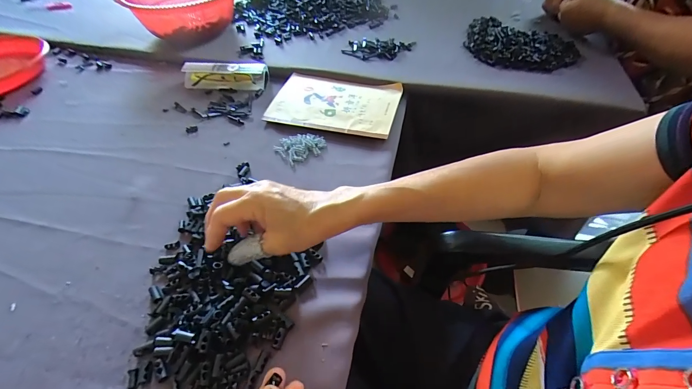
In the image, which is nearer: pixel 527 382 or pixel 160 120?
pixel 527 382

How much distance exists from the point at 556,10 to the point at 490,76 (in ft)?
0.979

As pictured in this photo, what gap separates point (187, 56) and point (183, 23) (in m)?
0.067

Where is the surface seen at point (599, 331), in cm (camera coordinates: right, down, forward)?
(18.5, 10.0, 23.3)

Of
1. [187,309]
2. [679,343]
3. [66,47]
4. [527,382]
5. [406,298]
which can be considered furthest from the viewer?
[66,47]

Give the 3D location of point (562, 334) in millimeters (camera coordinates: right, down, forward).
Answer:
(182, 118, 268)

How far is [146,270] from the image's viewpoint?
0.358 meters

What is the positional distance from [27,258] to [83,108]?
327mm

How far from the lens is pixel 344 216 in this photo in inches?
11.41

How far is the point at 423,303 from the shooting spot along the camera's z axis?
17.18 inches

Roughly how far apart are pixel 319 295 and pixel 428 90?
40.1 centimetres

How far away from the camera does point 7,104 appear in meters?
0.589

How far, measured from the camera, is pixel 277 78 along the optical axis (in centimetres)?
62.4

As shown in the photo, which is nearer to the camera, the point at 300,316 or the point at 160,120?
the point at 300,316

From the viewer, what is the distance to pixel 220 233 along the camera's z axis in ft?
0.929

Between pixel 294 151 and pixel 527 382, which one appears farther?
pixel 294 151

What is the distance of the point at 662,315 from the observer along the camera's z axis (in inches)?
7.39

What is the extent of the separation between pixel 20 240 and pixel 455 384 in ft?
1.808

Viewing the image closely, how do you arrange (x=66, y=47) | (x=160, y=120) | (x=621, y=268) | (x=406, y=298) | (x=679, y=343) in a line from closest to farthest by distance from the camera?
(x=679, y=343), (x=621, y=268), (x=406, y=298), (x=160, y=120), (x=66, y=47)

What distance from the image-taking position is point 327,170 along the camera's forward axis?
0.457 meters

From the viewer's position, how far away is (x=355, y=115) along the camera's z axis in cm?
51.6

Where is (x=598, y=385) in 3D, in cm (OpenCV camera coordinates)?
(16.6, 12.6, 20.9)

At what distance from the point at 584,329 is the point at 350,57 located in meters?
0.582
